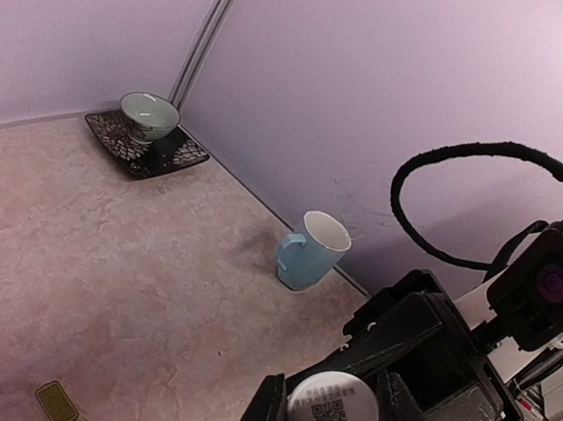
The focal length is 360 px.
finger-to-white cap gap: 1.1 cm
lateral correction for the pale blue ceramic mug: left
